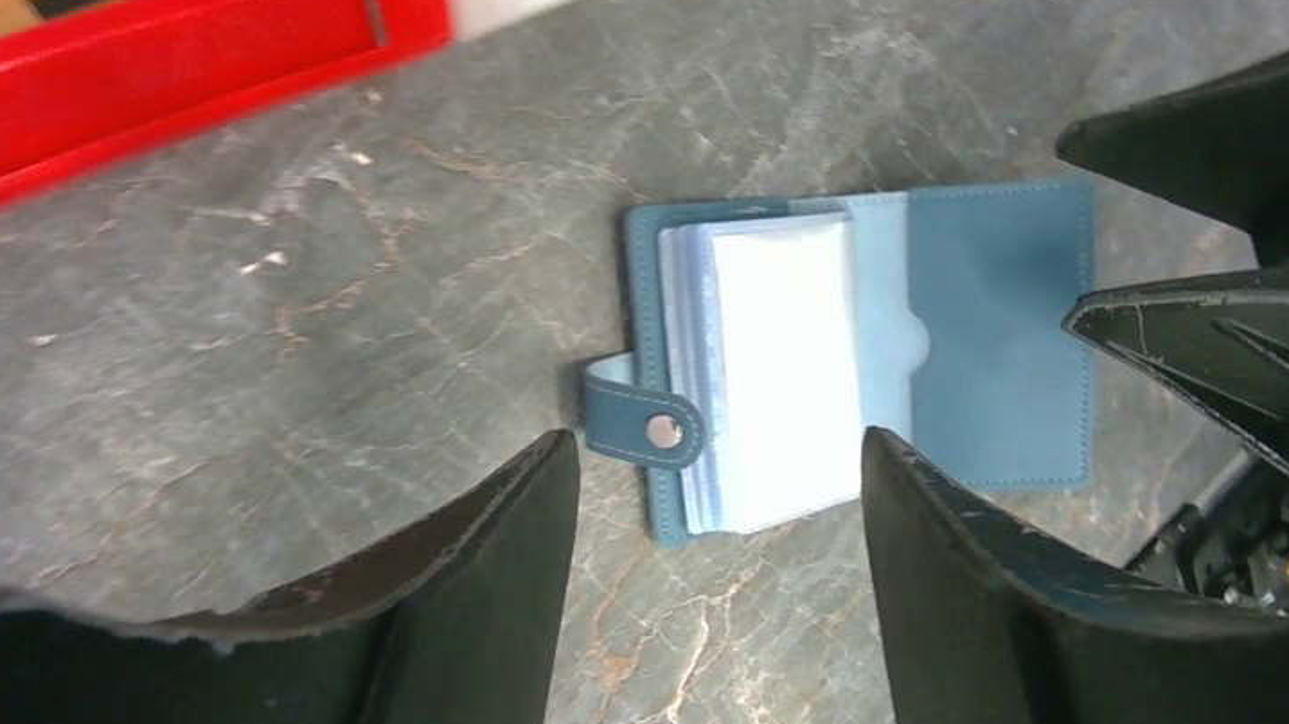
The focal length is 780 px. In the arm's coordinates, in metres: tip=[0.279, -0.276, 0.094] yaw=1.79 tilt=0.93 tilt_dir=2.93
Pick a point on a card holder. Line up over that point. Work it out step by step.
Card holder: at (971, 254)
Spot straight below the gripper: (586, 403)
Error right in the image ≈ 0.123 m
Error up in the image ≈ 0.043 m
Image right, in the arm's axes = (cos(yaw), sin(yaw)) = (cos(1.79), sin(1.79)) = (-0.217, 0.976)
Image up, in the arm's axes = (-sin(yaw), cos(yaw)) = (-0.976, -0.217)
Move = error right * image right + error up * image up = 0.123 * (-0.217, 0.976) + 0.043 * (-0.976, -0.217) = (-0.069, 0.111) m
Goal = tip + move = (0.279, -0.276) + (-0.069, 0.111) = (0.210, -0.165) m
Length of the move = sqrt((-0.069)^2 + 0.111^2) = 0.131 m
Already lined up (within 0.02 m)? 0.131 >= 0.02, so no
